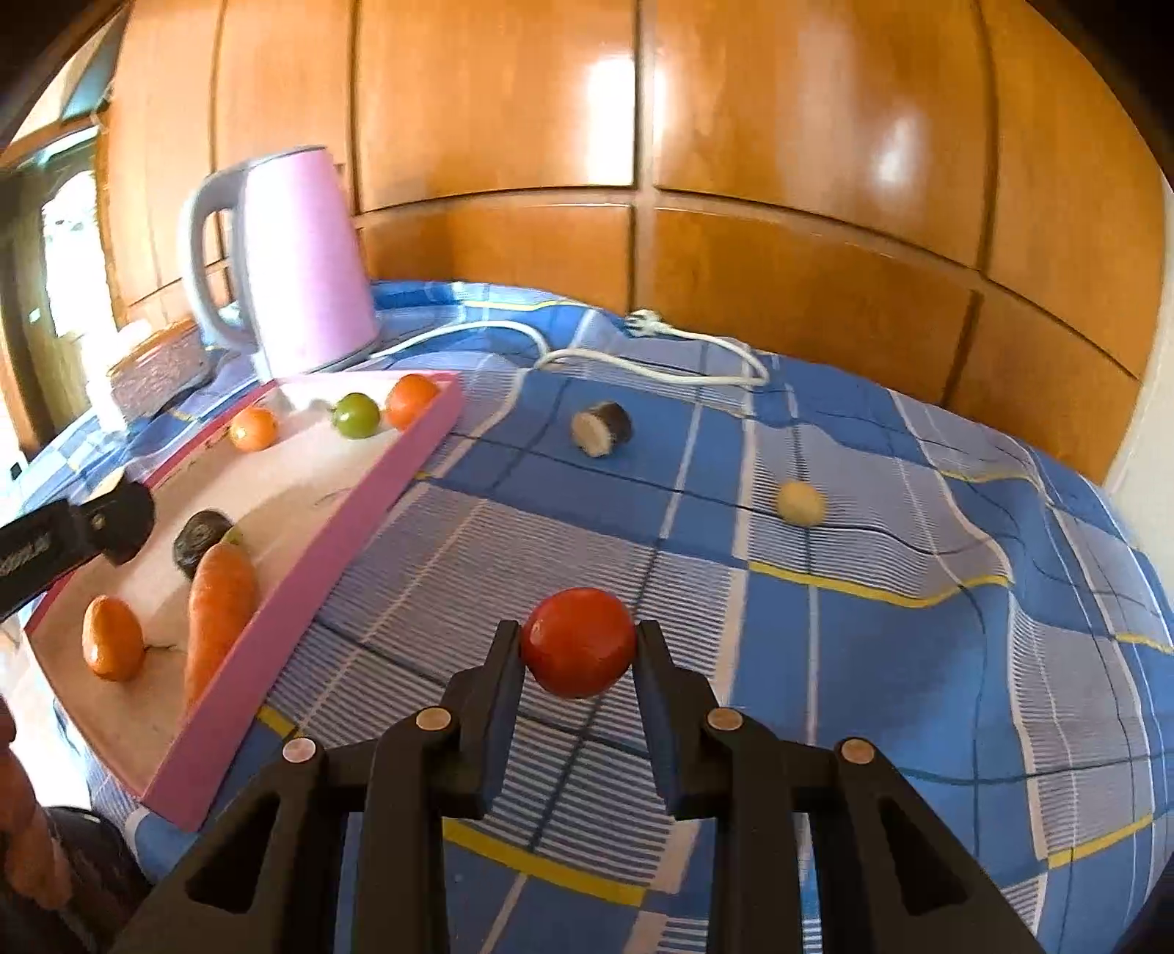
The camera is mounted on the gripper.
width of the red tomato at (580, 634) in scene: 2.9 centimeters.
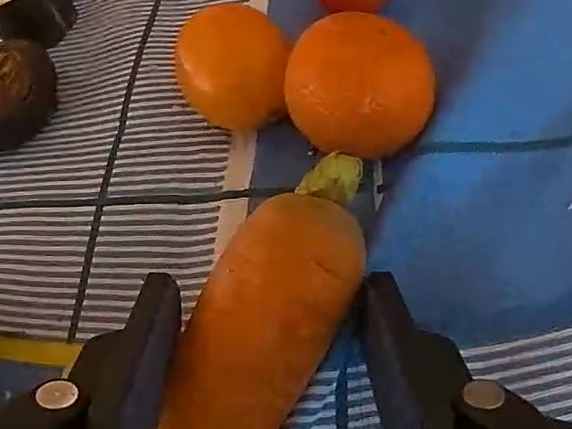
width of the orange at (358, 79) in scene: 3.8 centimeters.
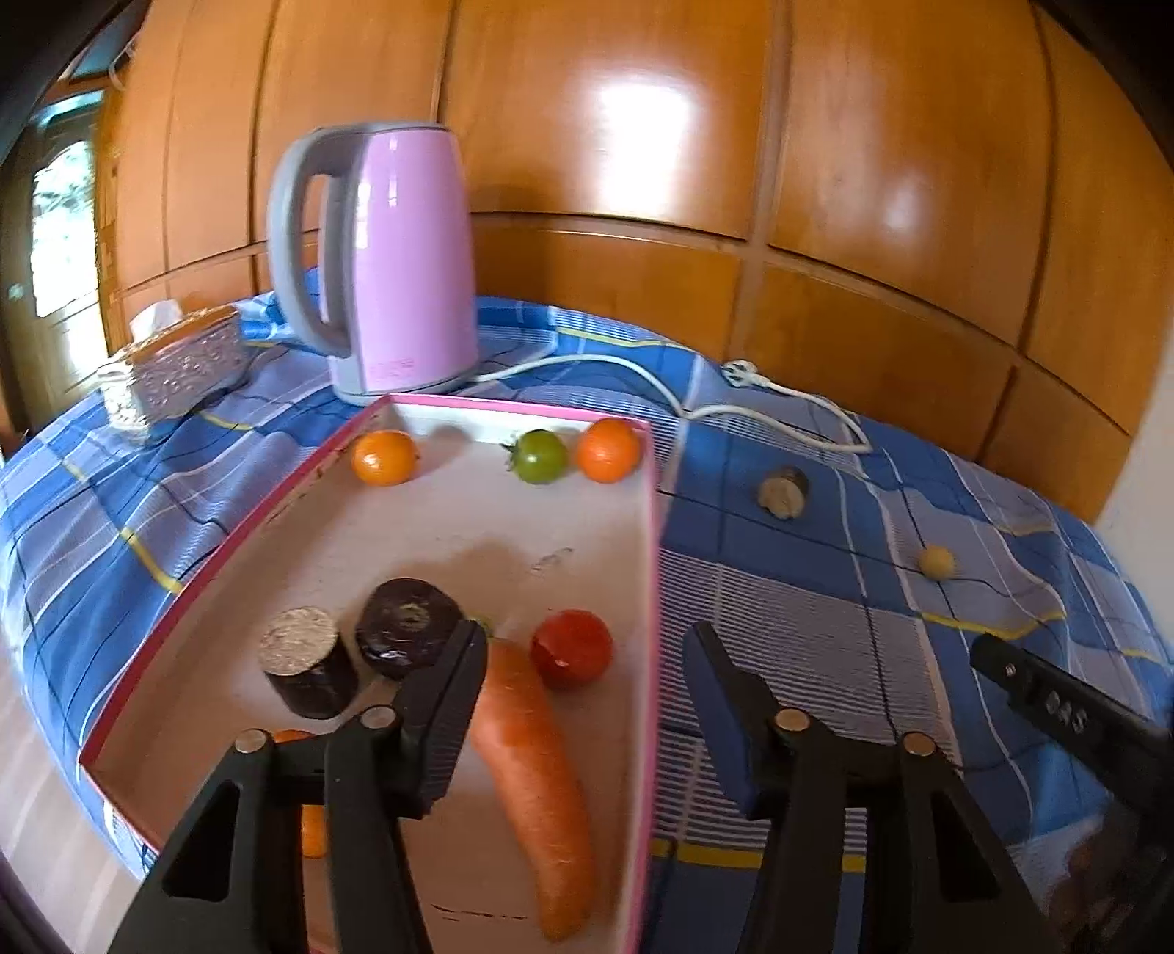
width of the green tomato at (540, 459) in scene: 3.1 centimeters.
